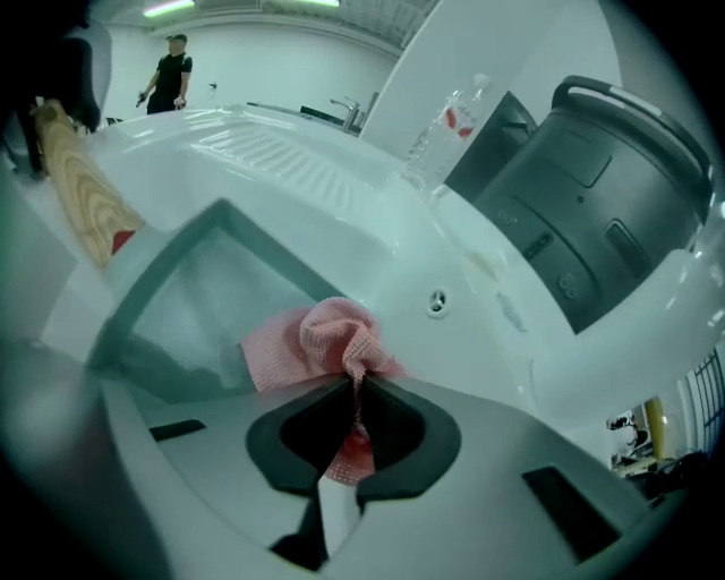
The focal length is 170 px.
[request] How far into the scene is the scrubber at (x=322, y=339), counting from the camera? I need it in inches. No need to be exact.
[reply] 4 inches
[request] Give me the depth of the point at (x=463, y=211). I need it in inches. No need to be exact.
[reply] 9 inches
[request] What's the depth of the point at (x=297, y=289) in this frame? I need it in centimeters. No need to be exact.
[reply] 18 centimeters
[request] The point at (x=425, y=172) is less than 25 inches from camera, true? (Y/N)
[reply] Y
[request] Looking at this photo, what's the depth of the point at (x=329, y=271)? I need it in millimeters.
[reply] 198 millimeters
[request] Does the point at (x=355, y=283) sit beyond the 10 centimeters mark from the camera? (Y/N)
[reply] Y
